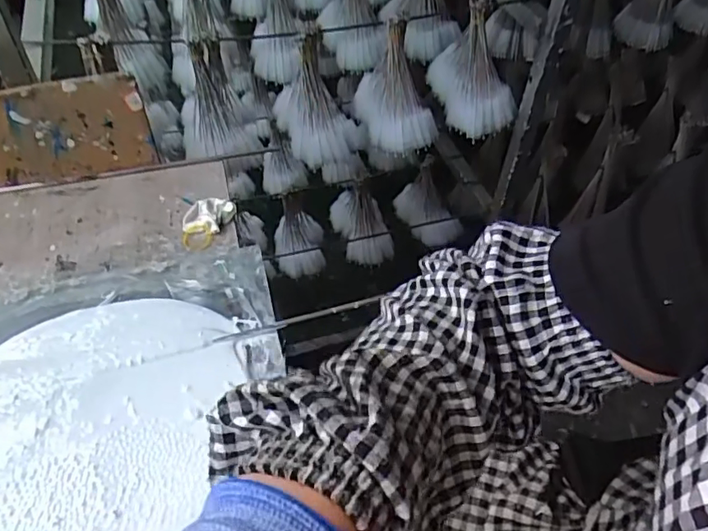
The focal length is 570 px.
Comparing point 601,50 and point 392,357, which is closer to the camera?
point 392,357

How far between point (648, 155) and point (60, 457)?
1.422 meters

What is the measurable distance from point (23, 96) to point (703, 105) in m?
1.489

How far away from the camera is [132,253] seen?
586mm

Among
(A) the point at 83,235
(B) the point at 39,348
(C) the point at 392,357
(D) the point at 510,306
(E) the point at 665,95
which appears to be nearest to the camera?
(C) the point at 392,357

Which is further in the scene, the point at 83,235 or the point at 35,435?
the point at 83,235

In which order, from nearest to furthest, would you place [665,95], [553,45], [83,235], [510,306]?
[510,306], [83,235], [553,45], [665,95]

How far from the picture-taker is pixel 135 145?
0.638 m

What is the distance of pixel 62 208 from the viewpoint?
0.611m

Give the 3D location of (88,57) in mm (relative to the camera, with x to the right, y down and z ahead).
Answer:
(-345, -271, 737)

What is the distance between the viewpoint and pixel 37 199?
2.051 feet

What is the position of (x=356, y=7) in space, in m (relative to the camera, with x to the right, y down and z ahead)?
(0.004, -0.460, 1.012)

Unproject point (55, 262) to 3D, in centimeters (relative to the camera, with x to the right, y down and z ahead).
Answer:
(-30.0, -0.3, 57.0)

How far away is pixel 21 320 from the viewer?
51.8 cm

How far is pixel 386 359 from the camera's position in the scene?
0.886 ft

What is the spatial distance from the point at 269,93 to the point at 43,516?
3.863 ft

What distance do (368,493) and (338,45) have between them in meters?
0.881

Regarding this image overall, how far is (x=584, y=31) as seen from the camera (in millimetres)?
979

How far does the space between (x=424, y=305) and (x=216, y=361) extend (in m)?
0.243

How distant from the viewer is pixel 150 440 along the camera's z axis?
451mm

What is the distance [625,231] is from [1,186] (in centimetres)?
63.3

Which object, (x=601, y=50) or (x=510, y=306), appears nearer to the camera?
(x=510, y=306)

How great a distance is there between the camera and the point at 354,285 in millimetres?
1438
